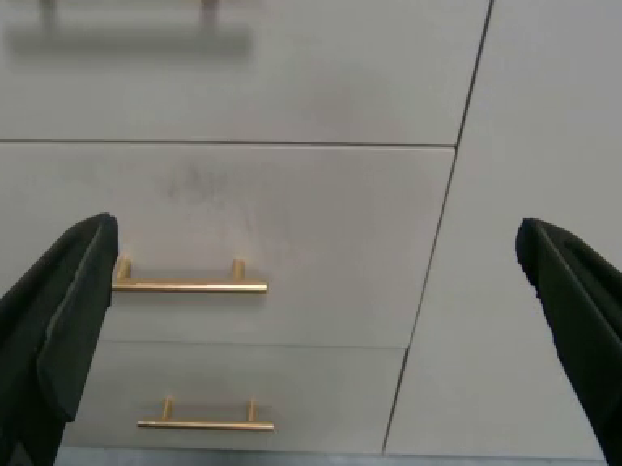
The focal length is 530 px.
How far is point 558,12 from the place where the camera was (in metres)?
0.302

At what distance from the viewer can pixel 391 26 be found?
11.95 inches

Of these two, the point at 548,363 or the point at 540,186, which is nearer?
the point at 540,186

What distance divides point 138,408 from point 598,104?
545 millimetres

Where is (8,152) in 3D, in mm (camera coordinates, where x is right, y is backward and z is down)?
(-209, -353, -55)

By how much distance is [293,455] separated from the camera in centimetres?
73.8

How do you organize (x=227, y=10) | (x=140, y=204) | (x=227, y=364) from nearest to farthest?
(x=227, y=10) → (x=140, y=204) → (x=227, y=364)

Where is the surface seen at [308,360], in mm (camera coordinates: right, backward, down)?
(-4, -539, 130)

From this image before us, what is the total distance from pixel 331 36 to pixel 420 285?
0.238m

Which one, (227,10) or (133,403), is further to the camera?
(133,403)

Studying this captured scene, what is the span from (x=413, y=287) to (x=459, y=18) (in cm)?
23.4

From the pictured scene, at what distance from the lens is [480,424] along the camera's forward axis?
65.2 centimetres

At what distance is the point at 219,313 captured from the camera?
1.579ft

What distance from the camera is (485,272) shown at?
0.456 metres

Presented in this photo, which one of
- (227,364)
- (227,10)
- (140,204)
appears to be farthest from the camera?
(227,364)

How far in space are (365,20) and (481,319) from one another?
31.3 centimetres

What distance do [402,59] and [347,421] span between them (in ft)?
1.495

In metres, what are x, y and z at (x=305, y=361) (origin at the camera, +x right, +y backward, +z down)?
(-0.007, -0.541, 0.132)

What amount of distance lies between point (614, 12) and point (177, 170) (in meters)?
0.282

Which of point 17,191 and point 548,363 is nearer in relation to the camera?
point 17,191

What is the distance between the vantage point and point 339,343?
52.2cm

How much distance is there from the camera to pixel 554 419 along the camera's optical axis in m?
0.648

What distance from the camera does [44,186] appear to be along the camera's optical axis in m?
0.374
